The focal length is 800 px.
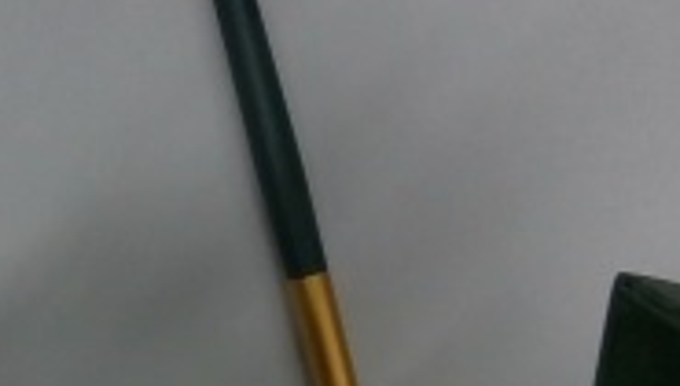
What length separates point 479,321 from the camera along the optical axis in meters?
0.157

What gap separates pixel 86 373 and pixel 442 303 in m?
0.067

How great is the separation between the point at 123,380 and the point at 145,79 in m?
0.054

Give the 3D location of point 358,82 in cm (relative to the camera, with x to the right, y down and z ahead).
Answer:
(0.2, -2.0, 15.1)

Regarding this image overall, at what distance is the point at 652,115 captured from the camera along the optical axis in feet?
0.555

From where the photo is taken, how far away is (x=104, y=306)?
0.135 meters

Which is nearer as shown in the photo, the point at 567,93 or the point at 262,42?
the point at 262,42

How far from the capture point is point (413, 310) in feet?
0.503

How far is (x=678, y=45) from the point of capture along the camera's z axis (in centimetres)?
17.1

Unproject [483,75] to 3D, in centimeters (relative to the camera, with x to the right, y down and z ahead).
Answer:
(2.5, -2.1, 15.9)

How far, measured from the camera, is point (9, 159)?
131 millimetres

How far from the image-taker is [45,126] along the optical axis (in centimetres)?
13.3

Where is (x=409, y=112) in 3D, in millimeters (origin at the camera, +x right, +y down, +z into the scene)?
(12, -15, 154)

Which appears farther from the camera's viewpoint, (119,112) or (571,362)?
(571,362)

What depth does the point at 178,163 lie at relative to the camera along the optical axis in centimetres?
14.0

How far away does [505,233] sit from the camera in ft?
0.522

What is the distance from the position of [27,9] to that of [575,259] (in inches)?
4.38

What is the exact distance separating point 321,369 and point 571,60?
75mm

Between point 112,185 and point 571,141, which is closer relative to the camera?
point 112,185

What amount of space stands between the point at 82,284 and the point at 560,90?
0.096m

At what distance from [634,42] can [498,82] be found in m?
0.028
